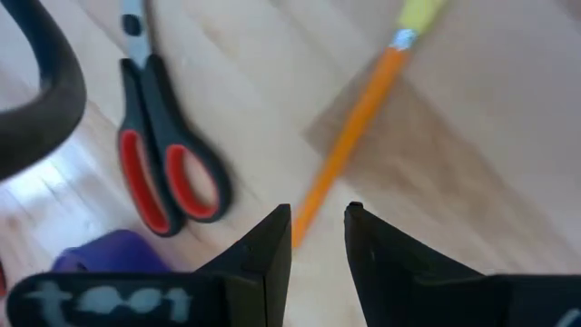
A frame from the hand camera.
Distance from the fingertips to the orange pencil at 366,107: 5 centimetres.
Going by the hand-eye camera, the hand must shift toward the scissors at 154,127 up.
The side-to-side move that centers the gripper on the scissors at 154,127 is 8 centimetres left.
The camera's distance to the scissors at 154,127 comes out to 15 centimetres.
